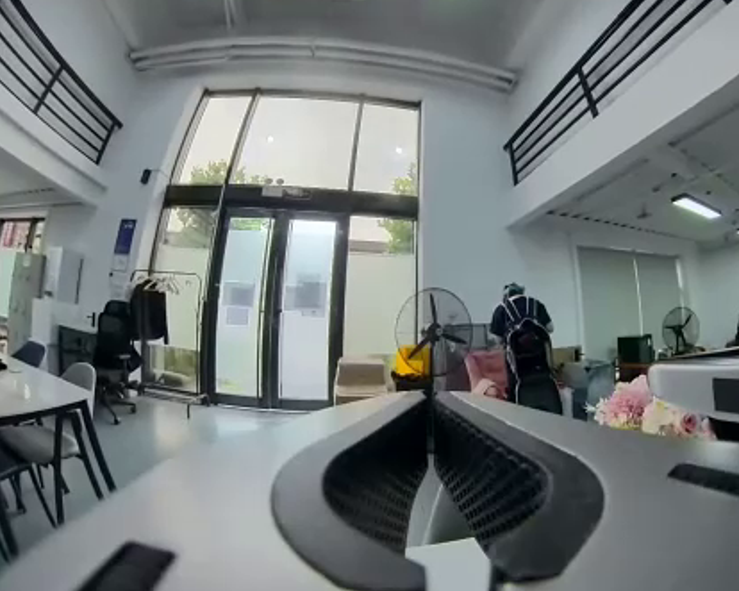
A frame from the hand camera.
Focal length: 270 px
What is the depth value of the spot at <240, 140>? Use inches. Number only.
139.1
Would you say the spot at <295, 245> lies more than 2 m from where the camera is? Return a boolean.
True
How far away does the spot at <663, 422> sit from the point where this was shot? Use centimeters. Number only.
20.1
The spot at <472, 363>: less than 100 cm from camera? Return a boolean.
False
